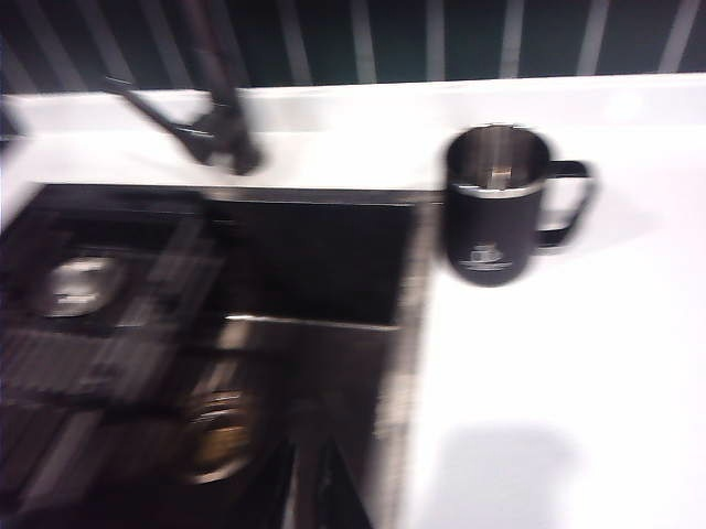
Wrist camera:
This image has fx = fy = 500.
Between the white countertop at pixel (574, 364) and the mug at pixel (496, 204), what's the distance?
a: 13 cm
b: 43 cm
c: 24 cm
a

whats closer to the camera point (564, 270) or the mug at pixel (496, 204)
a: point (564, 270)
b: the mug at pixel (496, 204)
b

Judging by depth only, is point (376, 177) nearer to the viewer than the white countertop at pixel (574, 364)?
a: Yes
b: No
b

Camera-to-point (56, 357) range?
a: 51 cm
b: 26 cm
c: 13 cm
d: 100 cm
a

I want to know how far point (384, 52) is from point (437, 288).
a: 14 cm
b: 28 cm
b

